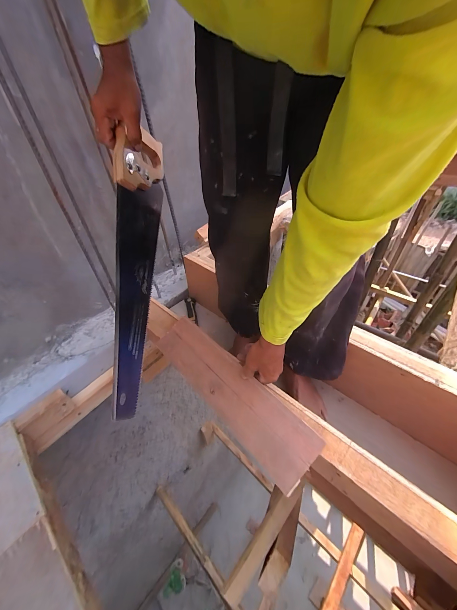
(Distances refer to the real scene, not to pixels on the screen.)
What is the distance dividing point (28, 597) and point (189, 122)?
1.271 m

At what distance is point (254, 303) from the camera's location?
602mm

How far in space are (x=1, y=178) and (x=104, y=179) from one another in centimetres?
24.4

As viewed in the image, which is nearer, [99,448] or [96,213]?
[96,213]

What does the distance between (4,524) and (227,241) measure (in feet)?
2.440

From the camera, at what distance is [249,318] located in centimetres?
66.5

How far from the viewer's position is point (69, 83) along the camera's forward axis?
0.601m

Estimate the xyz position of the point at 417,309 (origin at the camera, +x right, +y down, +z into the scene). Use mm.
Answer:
(1609, 44, 2039)

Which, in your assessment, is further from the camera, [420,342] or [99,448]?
[420,342]

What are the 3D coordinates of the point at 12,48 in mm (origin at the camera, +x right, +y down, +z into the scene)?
(-464, -548, 516)

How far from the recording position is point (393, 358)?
51.9 centimetres

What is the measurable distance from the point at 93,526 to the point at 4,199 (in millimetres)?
1537

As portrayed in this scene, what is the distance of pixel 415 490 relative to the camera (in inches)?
14.03

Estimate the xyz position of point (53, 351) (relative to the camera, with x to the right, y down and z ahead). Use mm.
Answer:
(-601, 160, 824)

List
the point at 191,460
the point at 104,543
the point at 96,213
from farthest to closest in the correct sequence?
the point at 191,460, the point at 104,543, the point at 96,213

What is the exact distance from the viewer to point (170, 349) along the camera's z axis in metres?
0.569

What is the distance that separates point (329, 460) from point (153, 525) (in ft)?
7.109

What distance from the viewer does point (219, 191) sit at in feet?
1.384

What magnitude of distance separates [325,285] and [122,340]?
28.4 cm

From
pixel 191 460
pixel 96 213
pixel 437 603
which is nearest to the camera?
pixel 437 603

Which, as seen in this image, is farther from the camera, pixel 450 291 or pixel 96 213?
pixel 450 291

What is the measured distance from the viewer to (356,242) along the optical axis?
0.797 ft

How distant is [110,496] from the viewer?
1.216m
